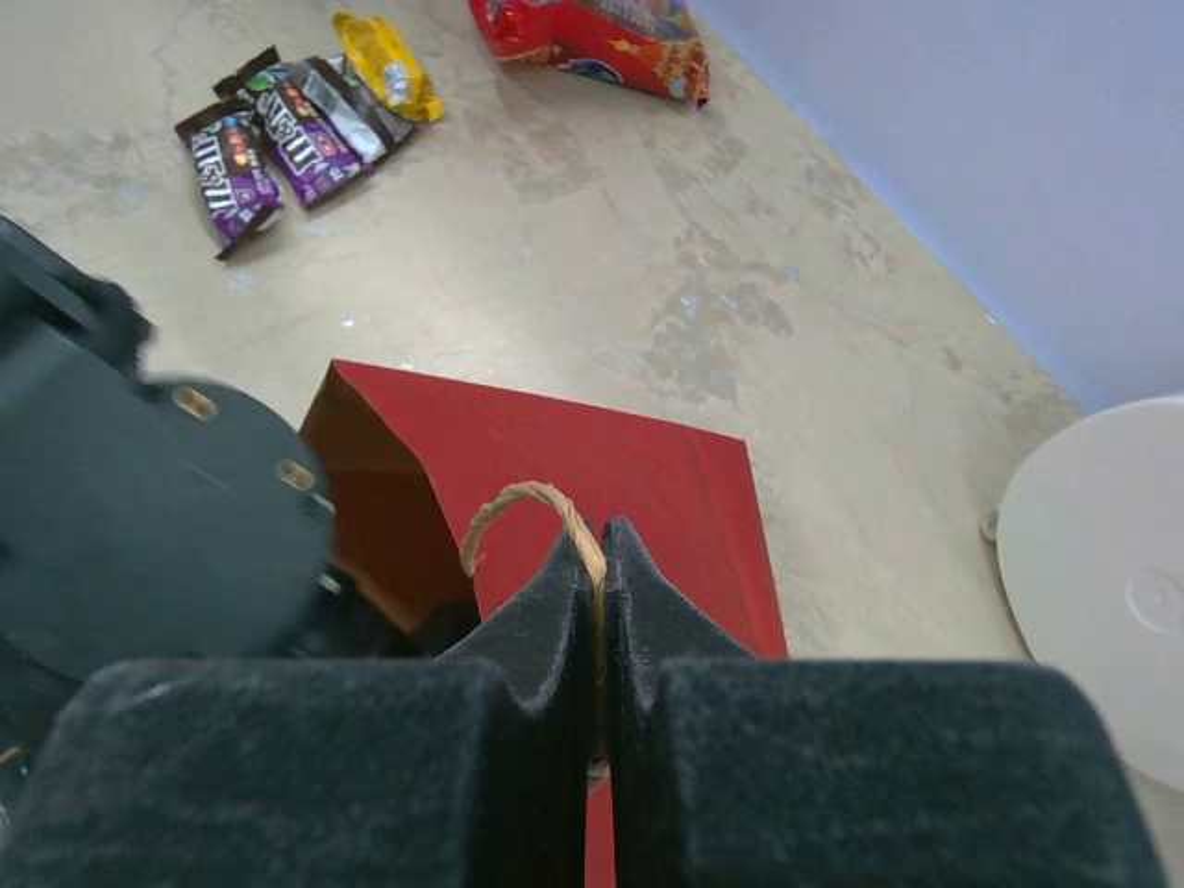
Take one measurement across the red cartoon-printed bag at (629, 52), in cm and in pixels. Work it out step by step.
True size: about 18.7 cm
Endpoints: (493, 52), (705, 52)
Size in pixels = 705 - 493 = 212 px
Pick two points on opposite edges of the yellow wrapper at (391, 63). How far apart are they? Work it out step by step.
True size: about 4.3 cm
Endpoints: (367, 80), (409, 51)
Size in pixels = sqrt((409 - 367)^2 + (80 - 51)^2) = 51 px
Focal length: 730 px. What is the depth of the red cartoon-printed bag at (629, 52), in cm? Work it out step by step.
Depth = focal length * true size / size in pixels = 730 * 18.7 / 212 = 64.4 cm
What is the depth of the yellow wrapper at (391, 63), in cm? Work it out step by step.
Depth = focal length * true size / size in pixels = 730 * 4.3 / 51 = 61.5 cm
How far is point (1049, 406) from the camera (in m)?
0.626
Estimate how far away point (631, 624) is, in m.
0.089
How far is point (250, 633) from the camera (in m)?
0.133
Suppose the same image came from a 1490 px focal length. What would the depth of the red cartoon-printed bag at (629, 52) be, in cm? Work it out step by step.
Depth = focal length * true size / size in pixels = 1490 * 18.7 / 212 = 131.4 cm
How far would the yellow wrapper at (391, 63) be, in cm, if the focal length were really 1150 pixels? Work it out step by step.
Depth = focal length * true size / size in pixels = 1150 * 4.3 / 51 = 97.0 cm
